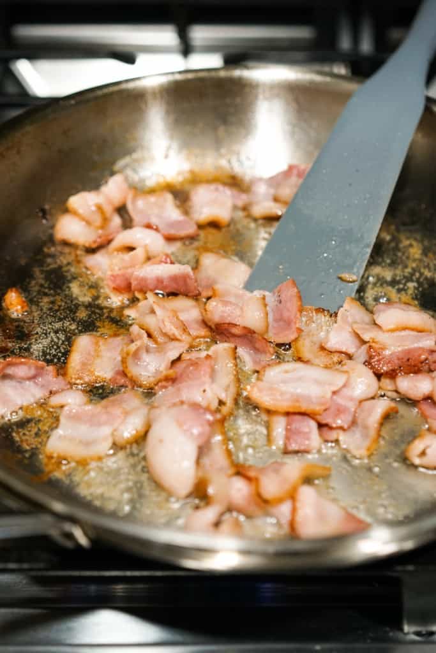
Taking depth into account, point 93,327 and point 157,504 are 0.118 m apart.
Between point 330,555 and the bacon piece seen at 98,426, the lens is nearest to point 330,555.
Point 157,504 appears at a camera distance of 0.422 m.
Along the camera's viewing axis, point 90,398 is 0.471 m out.
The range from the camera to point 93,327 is 0.507 m.
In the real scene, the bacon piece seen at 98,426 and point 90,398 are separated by 0.027 m, point to point.
